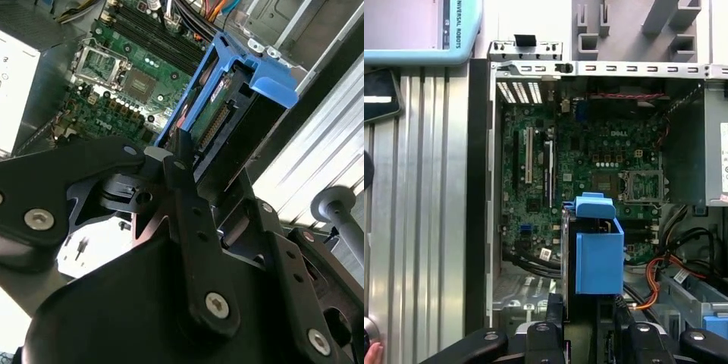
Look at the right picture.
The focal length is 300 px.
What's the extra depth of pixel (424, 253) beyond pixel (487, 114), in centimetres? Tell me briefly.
About 17.0 centimeters further away.

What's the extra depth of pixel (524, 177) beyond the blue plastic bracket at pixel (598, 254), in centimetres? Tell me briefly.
About 34.2 centimeters further away.

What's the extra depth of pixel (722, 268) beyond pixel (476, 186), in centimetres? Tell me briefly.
About 12.3 centimeters further away.

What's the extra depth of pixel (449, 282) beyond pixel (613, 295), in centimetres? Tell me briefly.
About 35.7 centimeters further away.

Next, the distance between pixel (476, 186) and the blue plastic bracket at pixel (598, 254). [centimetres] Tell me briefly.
~21.6 centimeters

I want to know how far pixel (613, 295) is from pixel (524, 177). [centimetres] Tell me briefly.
approx 34.9 centimeters

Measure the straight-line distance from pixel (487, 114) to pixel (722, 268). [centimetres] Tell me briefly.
approx 41.4 centimeters

